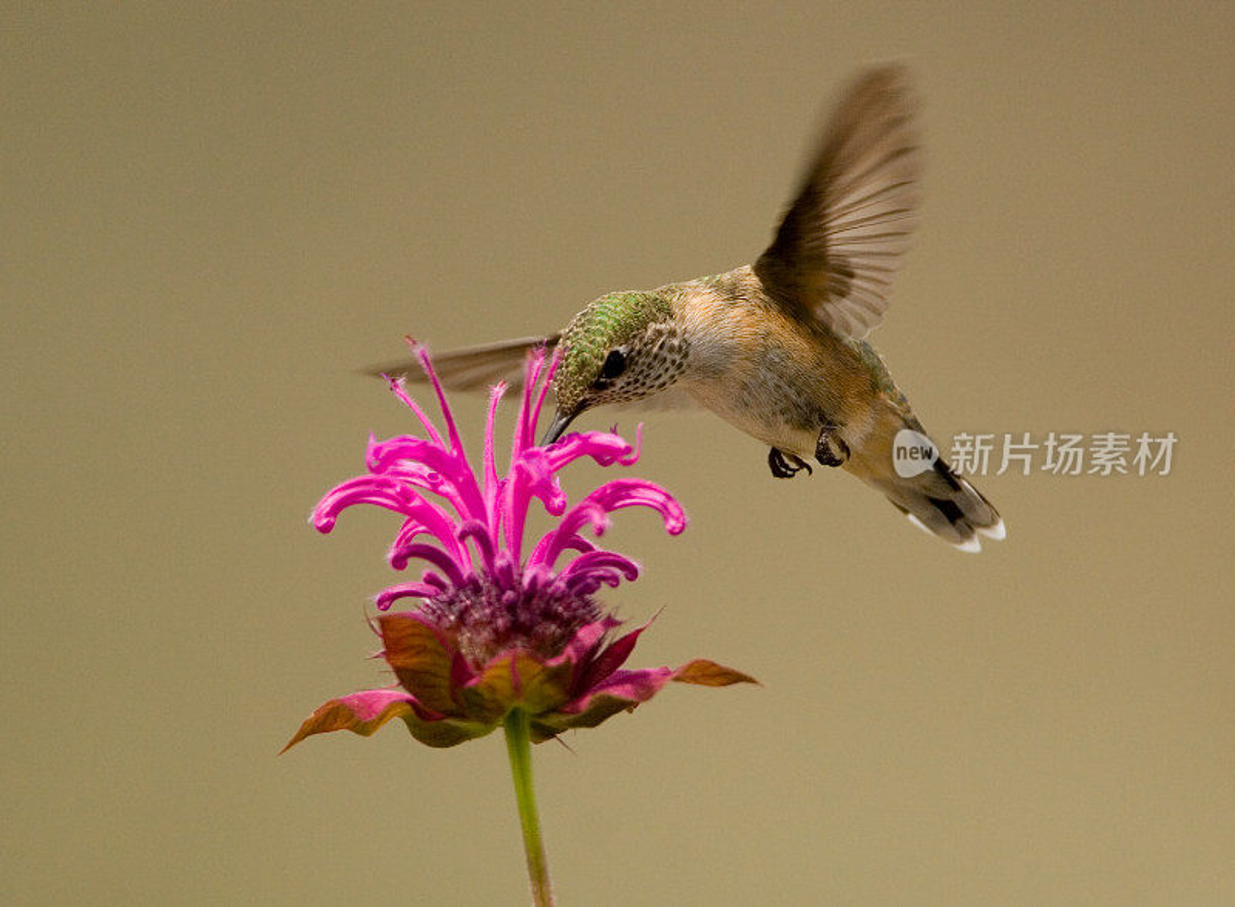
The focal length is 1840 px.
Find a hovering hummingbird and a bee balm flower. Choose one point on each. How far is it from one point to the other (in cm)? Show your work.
Hovering hummingbird: at (780, 329), depth ≈ 29.4 cm
Bee balm flower: at (500, 584), depth ≈ 23.9 cm
Gap across the image ≈ 5.5 cm
Depth gap = 29.4 − 23.9 = 5.5 cm
Distance = √(gap across the image² + depth gap²) = √(5.5² + 5.5²) = 7.8 cm
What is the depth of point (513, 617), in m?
0.237
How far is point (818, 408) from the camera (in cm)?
29.4
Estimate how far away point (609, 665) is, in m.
0.233
